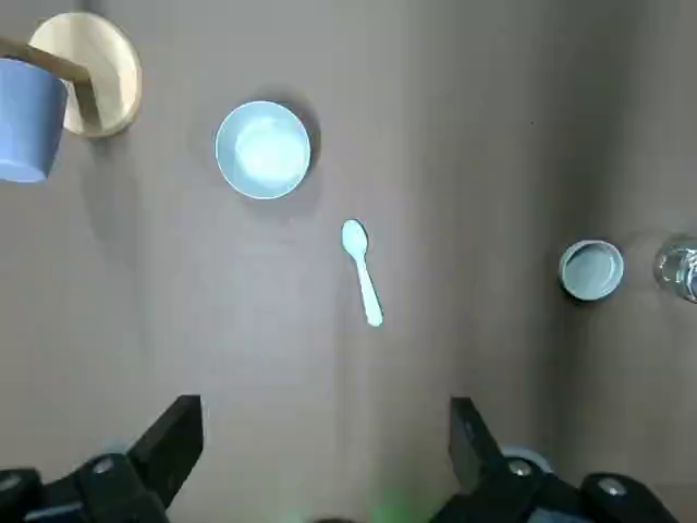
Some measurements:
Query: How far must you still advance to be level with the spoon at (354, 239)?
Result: 44.2 centimeters
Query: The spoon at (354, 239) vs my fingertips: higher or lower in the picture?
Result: higher
